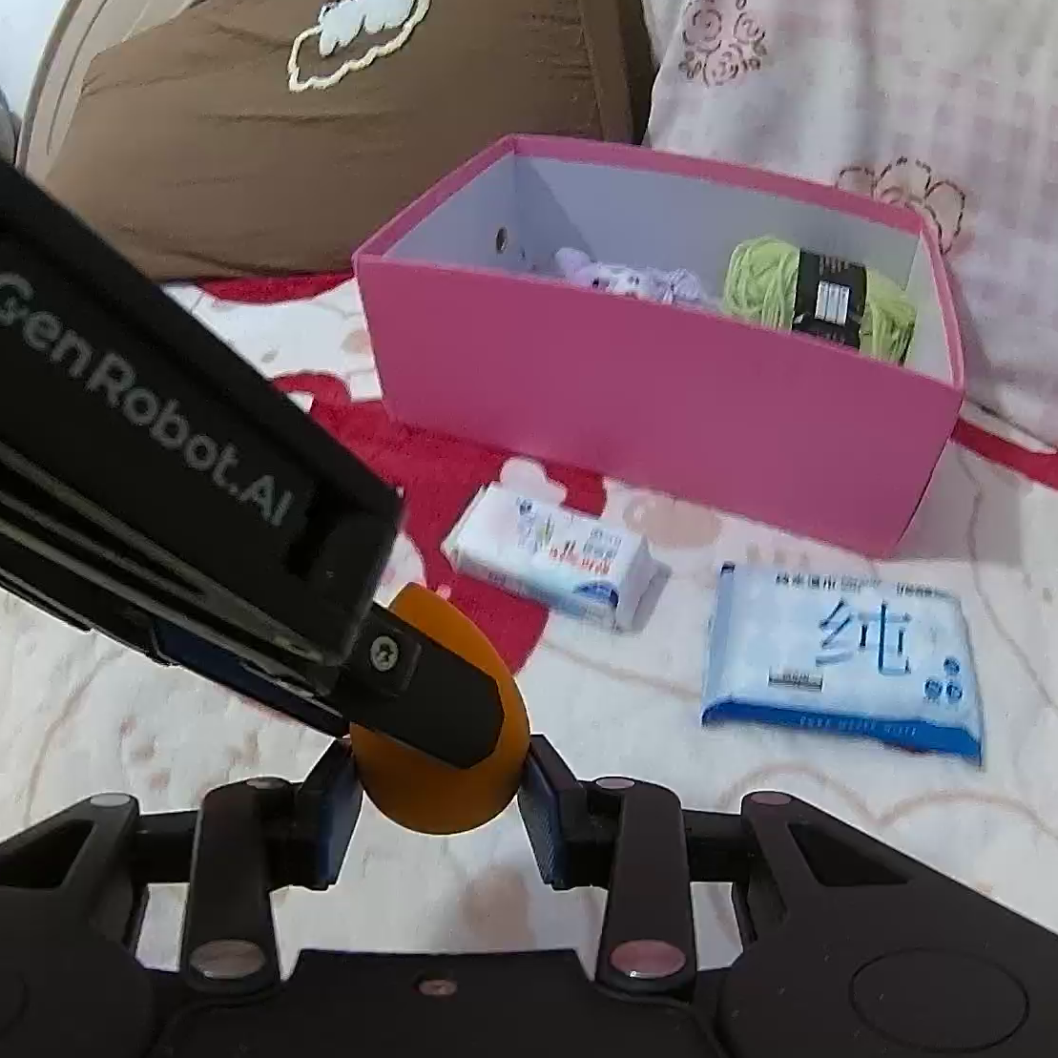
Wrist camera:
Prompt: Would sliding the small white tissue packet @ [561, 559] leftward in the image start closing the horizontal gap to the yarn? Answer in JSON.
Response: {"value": "no"}

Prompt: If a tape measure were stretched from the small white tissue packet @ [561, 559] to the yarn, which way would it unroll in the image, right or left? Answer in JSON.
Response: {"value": "right"}

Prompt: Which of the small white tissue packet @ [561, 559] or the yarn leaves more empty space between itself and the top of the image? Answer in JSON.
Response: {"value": "the small white tissue packet"}

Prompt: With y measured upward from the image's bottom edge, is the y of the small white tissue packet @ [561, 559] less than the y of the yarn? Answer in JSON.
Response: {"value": "yes"}

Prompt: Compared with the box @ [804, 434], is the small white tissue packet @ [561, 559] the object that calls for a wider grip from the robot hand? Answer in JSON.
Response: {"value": "no"}

